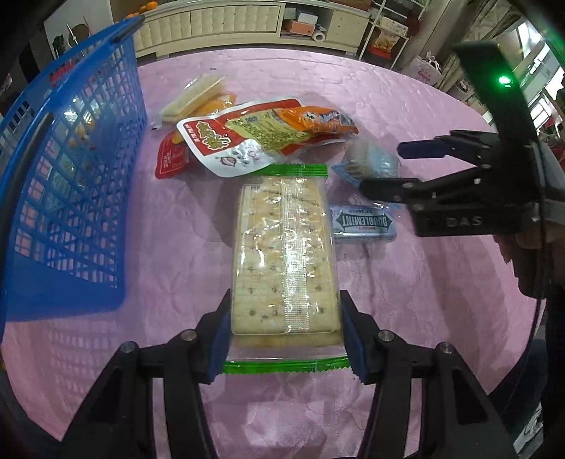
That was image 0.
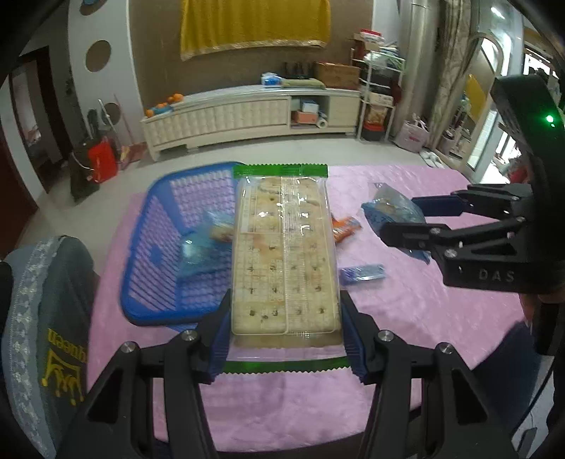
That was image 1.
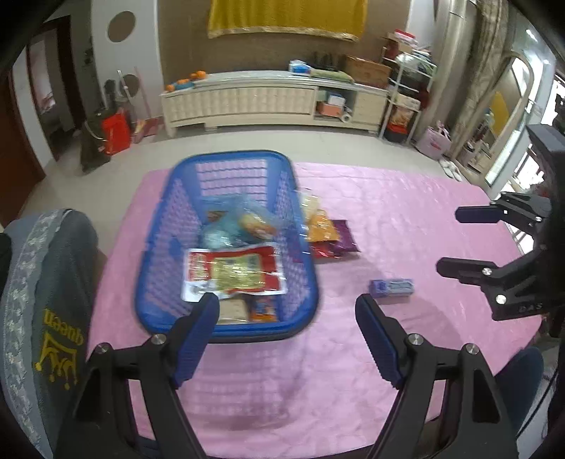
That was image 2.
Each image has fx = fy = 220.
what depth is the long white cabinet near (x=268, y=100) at 1284 millimeters
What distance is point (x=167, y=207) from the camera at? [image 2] 240 millimeters
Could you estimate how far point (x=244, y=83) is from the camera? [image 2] 1147 millimeters
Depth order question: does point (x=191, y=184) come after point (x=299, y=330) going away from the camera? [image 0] yes
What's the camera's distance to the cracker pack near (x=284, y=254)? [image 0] 106 millimeters
